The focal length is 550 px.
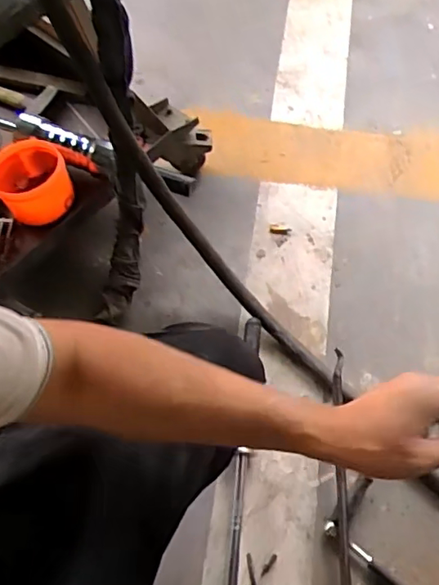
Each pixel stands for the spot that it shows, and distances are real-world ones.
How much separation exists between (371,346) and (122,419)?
61.0 centimetres

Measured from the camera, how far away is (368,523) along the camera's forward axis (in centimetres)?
78.7

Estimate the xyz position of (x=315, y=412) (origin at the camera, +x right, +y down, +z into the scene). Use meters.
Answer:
(0.075, 0.094, 0.433)

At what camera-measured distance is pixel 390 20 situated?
1190mm

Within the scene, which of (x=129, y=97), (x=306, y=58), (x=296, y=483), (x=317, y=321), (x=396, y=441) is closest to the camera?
(x=396, y=441)

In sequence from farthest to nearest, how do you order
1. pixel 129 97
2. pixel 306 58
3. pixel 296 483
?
pixel 306 58 > pixel 296 483 > pixel 129 97

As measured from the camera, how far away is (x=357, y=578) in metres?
0.775

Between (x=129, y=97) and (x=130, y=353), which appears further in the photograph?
(x=129, y=97)

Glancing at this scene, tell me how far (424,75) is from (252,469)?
0.857 meters

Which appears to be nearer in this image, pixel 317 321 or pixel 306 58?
pixel 317 321

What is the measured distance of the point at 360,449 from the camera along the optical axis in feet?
1.365

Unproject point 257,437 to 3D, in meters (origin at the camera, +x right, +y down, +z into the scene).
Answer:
(0.030, 0.114, 0.439)

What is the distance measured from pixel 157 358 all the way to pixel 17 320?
0.352ft

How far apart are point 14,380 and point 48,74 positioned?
69.7 centimetres

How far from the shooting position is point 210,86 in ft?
3.550

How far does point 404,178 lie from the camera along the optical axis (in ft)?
3.434

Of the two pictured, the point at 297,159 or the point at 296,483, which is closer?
the point at 296,483

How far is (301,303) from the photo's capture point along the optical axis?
95.4 centimetres

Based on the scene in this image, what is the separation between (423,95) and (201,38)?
465mm

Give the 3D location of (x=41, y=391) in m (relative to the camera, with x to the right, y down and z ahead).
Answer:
(-0.128, 0.071, 0.403)

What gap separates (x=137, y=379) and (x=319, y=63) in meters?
0.951

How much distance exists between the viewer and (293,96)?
112.1cm

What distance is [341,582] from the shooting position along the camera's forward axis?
755 mm
